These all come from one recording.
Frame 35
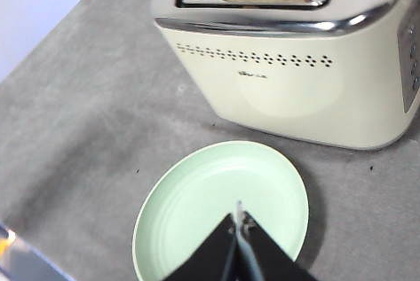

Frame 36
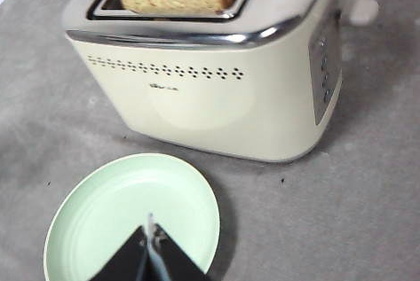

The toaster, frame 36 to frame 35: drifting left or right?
right
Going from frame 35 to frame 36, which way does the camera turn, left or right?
right
